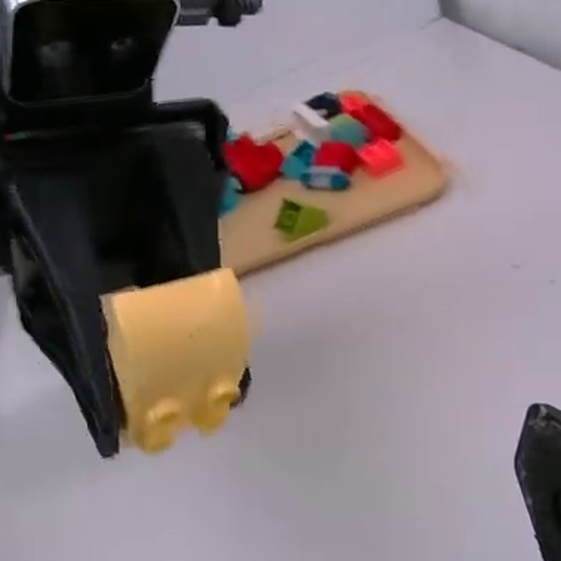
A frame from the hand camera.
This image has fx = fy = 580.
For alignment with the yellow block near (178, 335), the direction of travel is left.
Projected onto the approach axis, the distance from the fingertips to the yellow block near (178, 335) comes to 1.6 in.
